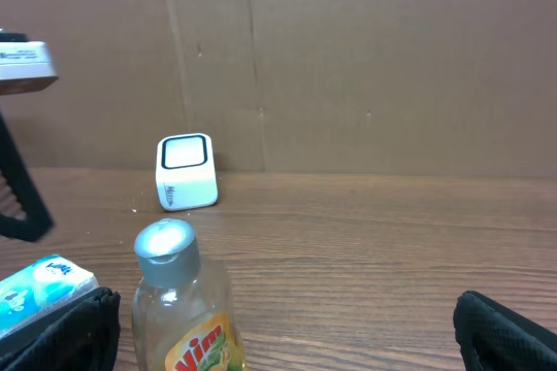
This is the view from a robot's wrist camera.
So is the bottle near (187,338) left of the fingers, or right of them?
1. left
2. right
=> 1
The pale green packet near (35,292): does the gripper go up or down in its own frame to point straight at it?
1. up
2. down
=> 2
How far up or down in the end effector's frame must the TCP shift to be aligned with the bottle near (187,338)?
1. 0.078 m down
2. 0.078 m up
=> 1
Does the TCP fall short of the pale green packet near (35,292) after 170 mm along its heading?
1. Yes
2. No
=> 2
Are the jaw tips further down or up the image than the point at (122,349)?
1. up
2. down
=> 1
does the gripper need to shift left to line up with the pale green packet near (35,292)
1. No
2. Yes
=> 2
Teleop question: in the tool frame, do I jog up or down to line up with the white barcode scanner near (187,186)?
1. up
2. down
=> 2
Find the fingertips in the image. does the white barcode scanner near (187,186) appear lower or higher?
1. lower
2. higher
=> 2
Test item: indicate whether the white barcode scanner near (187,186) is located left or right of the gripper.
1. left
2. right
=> 1
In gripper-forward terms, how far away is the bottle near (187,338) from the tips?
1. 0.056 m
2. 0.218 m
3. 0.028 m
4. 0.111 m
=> 1
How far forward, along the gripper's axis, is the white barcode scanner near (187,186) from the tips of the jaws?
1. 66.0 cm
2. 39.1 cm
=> 2
